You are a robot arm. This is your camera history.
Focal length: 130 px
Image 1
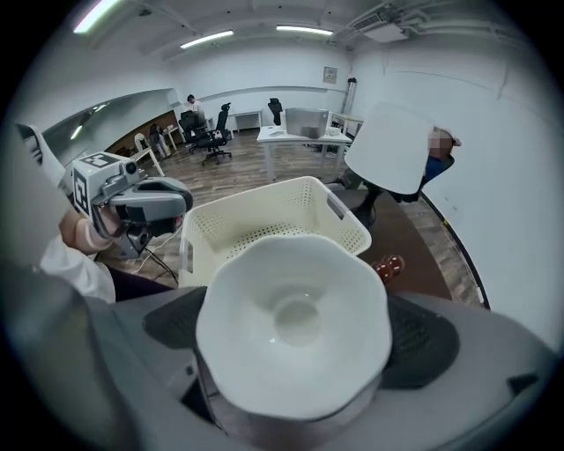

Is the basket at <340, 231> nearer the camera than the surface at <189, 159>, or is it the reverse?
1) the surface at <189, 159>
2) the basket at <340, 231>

2)

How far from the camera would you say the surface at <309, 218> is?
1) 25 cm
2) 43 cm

2)

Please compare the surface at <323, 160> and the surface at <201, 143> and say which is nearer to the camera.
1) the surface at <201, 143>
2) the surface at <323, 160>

2)

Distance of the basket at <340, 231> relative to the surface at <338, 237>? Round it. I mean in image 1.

2 cm

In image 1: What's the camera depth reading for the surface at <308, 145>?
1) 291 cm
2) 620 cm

1)

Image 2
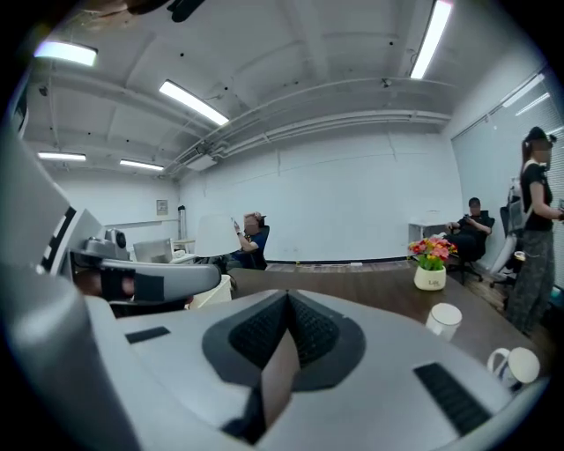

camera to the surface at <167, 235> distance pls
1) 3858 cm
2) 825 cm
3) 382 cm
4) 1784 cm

3)

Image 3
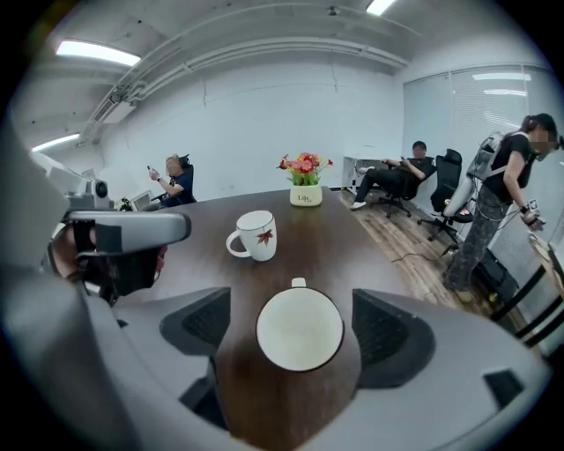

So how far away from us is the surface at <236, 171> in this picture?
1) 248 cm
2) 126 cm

1)

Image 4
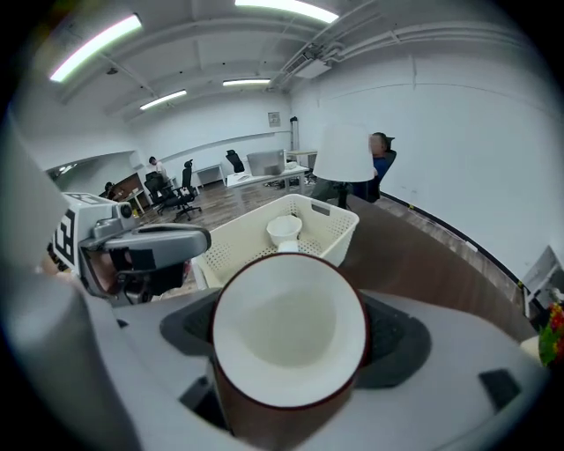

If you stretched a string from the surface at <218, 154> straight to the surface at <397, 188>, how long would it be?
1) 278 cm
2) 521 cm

2)

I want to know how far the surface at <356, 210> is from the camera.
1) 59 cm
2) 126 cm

1)

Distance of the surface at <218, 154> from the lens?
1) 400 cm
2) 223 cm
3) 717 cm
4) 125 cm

1)

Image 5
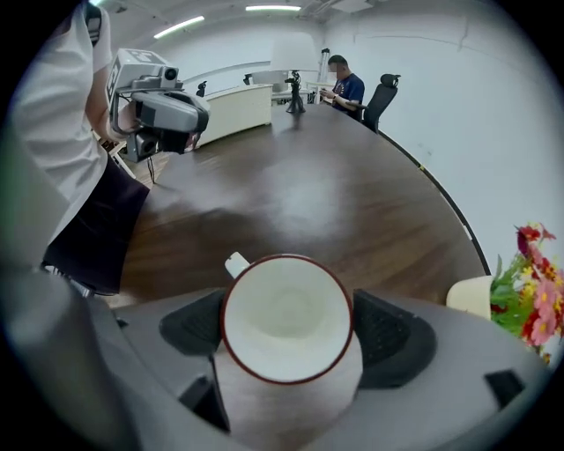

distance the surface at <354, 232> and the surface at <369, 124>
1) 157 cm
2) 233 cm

1)

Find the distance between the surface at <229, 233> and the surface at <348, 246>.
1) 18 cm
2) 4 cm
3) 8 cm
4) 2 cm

1)

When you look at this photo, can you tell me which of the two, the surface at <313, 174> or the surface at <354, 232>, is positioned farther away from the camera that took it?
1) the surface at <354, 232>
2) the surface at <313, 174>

2)

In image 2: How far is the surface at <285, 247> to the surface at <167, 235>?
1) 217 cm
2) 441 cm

2)

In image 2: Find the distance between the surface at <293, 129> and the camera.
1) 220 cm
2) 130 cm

1)

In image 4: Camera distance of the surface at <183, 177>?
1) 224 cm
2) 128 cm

1)

